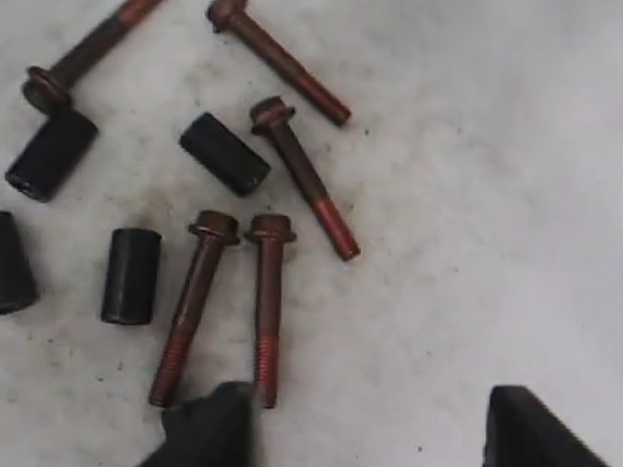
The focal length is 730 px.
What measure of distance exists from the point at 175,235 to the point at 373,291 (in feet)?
0.272

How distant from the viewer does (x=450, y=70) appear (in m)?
0.338

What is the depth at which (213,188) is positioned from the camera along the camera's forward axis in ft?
0.983

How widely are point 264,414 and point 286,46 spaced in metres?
0.158

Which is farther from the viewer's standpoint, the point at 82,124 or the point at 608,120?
the point at 608,120

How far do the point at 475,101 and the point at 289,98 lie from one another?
8.8cm

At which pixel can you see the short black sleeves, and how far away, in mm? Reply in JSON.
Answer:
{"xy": [132, 277], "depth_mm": 269}

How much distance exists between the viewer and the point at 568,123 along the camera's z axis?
1.127ft

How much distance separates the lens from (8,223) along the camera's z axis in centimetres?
26.8

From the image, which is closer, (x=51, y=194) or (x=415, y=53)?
(x=51, y=194)

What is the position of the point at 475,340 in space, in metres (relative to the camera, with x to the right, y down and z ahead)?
(0.069, 0.045, 0.305)

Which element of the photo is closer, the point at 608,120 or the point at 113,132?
the point at 113,132

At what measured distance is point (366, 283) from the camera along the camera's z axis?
30.2 centimetres

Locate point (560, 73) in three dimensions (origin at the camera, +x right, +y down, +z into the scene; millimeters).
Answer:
(121, -78, 350)

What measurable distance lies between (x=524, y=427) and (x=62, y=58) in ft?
0.821

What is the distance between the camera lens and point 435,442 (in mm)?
290

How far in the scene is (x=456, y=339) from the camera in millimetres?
303

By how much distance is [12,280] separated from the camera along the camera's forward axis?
0.261 metres
